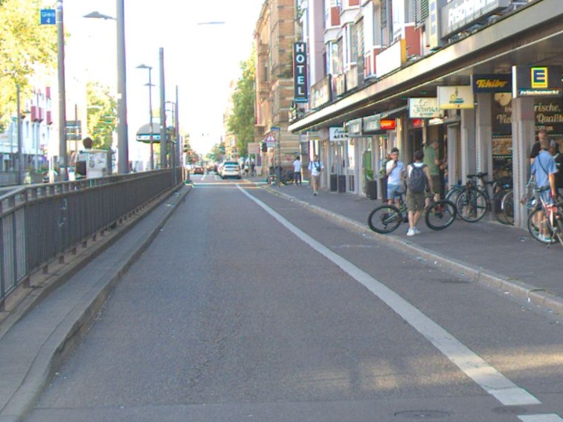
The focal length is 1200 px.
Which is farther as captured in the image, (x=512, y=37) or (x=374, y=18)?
(x=374, y=18)

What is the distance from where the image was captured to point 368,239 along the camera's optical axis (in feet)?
84.0

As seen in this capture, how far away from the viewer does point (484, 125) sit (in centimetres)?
2642

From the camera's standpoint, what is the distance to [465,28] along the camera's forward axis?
22.5 meters

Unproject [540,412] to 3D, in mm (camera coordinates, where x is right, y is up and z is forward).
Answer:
(1635, -1222, 7525)

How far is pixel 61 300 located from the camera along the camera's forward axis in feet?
40.9

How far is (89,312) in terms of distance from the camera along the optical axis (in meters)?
11.6

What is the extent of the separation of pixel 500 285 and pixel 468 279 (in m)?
1.24

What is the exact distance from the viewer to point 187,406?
8013 millimetres

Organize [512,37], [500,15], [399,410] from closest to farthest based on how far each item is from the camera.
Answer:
1. [399,410]
2. [512,37]
3. [500,15]

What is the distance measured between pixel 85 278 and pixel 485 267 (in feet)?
17.4

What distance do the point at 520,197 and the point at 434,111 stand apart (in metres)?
7.06

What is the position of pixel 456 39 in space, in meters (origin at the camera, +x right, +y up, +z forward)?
(3.61, 3.39, 24.64)

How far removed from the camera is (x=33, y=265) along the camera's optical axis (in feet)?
41.3

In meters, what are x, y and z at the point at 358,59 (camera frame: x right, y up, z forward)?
(2.97, 5.60, 46.29)

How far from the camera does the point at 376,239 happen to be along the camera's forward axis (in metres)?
25.5

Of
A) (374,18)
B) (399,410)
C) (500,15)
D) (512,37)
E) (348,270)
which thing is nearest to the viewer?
(399,410)

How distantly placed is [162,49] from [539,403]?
49.7 m

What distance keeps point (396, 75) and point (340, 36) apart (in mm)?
21164

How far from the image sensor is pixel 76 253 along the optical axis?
653 inches

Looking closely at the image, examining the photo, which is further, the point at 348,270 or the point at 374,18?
the point at 374,18

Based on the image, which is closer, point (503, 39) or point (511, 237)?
point (503, 39)

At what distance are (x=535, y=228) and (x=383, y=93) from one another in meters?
16.2
